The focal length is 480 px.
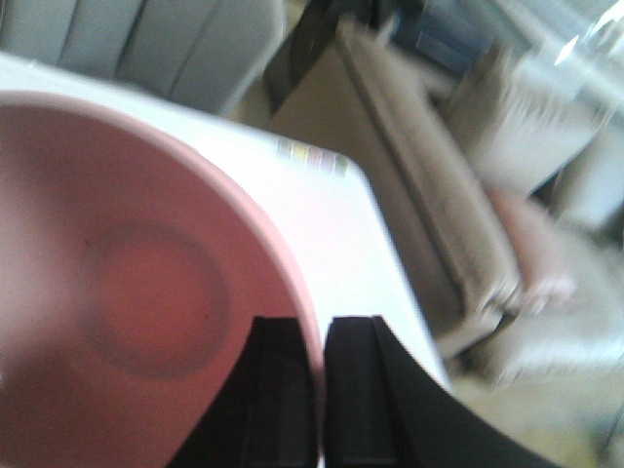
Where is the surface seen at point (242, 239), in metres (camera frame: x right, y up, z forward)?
(-0.020, -0.005, 0.147)

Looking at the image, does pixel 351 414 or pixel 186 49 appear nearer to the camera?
pixel 351 414

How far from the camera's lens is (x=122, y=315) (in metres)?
0.17

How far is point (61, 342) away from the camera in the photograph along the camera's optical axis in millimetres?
169

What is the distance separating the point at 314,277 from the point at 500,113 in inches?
44.95

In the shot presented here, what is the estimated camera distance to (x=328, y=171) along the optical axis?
800 millimetres

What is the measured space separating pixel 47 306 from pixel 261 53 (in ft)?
2.99

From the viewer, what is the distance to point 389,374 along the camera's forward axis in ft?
0.29

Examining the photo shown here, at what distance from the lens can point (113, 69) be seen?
3.487ft

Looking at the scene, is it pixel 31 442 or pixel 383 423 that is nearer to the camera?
pixel 383 423

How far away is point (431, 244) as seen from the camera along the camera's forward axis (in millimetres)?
1216

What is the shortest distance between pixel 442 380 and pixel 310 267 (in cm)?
24.7

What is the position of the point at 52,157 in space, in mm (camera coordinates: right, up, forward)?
(-72, 18, 136)

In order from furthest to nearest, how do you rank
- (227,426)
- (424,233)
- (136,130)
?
1. (424,233)
2. (136,130)
3. (227,426)

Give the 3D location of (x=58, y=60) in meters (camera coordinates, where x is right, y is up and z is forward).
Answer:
(-0.503, 0.324, 0.970)

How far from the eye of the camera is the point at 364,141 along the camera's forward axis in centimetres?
140.1

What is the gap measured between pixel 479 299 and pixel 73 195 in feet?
3.60

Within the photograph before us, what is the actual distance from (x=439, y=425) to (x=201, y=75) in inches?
42.53

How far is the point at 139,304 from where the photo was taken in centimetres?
17.2

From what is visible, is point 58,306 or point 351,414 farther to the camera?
point 58,306

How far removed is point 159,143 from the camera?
0.11 meters

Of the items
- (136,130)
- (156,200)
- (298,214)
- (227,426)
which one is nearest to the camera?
(227,426)

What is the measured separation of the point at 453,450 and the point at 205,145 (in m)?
0.63
